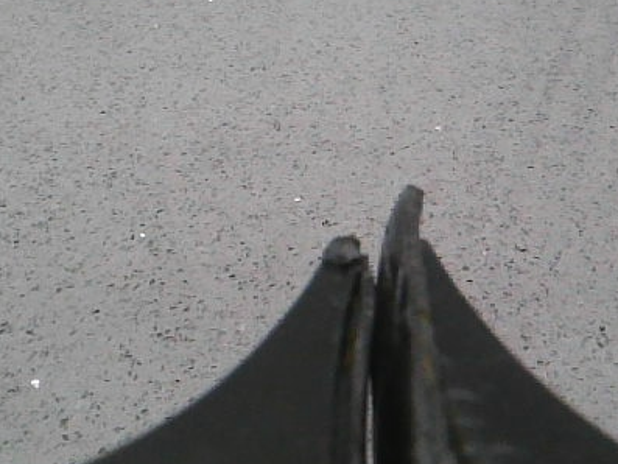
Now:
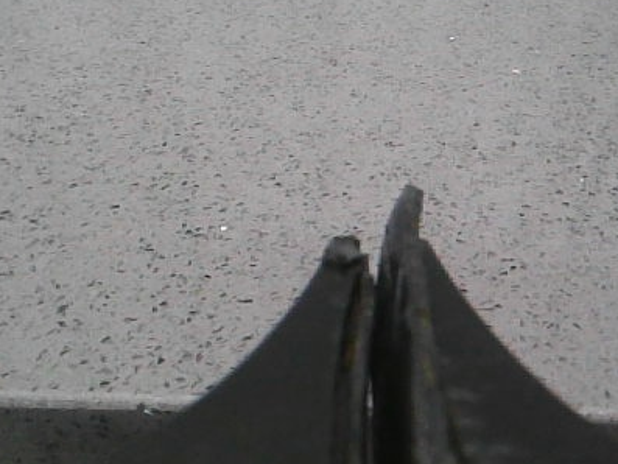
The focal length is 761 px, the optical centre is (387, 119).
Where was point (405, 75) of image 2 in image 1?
[341, 135]
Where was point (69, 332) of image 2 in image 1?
[73, 439]
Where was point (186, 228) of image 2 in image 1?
[158, 326]
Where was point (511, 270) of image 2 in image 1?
hidden
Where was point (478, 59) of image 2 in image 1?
[406, 111]
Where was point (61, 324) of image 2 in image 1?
[66, 432]
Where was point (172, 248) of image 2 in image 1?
[148, 348]
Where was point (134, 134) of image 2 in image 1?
[106, 223]
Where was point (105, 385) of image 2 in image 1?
out of view
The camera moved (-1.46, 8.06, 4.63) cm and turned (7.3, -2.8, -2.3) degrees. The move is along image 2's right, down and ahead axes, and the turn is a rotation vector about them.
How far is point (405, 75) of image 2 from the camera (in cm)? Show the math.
Match in image 1: (341, 135)
Lens distortion: small
With the camera's turn undone = (341, 135) rotated by (-7.3, 2.8, 2.3) degrees = (375, 232)
Parallax in y = 232 - 75 = 157 px
Pixels from centre = 232 - 119 = 113 px
Depth = (focal length · move down - pixels from centre · move ahead) / parallax = (761 · 8.06 - 113 · 4.63) / 157 = (6133.66 - 523.19) / 157 = 5610.47 / 157 = 35.7 cm
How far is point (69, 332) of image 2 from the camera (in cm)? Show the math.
Match in image 1: (73, 439)
Lens distortion: small
With the camera's turn undone = (73, 439) rotated by (-7.3, 2.8, 2.3) degrees = (82, 539)
Parallax in y = 539 - 332 = 207 px
Pixels from centre = 539 - 119 = 420 px
Depth = (focal length · move down - pixels from centre · move ahead) / parallax = (761 · 8.06 - 420 · 4.63) / 207 = (6133.66 - 1944.6) / 207 = 4189.06 / 207 = 20.2 cm
